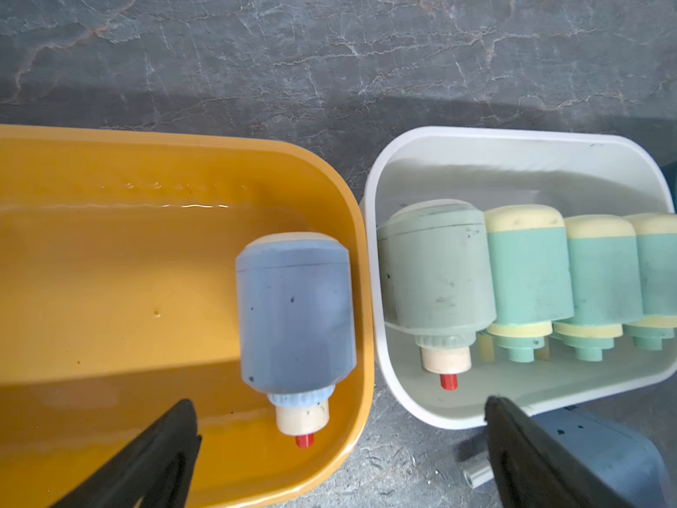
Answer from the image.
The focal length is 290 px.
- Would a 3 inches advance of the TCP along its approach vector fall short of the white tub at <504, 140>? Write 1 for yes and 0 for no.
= 1
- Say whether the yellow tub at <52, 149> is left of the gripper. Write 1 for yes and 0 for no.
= 1
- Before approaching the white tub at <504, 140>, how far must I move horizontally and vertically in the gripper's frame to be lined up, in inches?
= 4.4 right, 2.5 up
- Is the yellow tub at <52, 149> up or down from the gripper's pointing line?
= up
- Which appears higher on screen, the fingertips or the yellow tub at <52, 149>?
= the yellow tub at <52, 149>
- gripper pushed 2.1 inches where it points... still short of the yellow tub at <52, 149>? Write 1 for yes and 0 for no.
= 1
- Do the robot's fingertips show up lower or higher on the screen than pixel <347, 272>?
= lower
